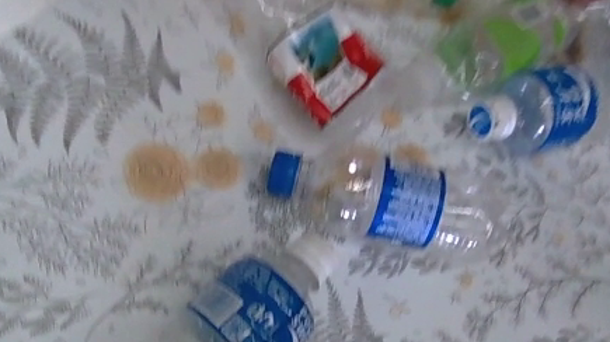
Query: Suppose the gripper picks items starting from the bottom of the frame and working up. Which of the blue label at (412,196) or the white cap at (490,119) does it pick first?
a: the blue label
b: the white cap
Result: a: the blue label
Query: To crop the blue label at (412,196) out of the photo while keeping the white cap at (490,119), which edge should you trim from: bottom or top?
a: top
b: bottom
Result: b: bottom
